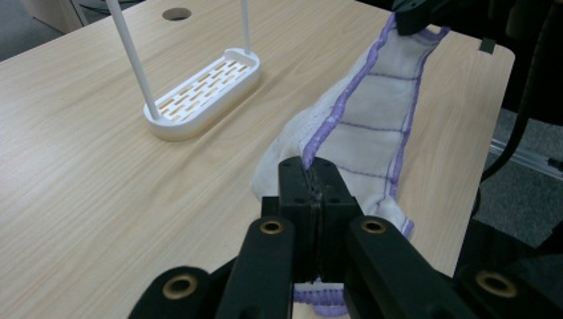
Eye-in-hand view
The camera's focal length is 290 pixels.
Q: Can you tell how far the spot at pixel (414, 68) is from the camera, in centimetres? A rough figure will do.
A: 22
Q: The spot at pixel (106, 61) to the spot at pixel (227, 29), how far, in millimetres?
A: 187
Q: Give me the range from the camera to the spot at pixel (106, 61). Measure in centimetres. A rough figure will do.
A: 40
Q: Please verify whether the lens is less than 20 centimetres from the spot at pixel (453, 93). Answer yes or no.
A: No
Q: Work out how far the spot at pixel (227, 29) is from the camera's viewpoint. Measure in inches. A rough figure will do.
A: 19
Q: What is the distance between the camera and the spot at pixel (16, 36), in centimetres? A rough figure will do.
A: 155
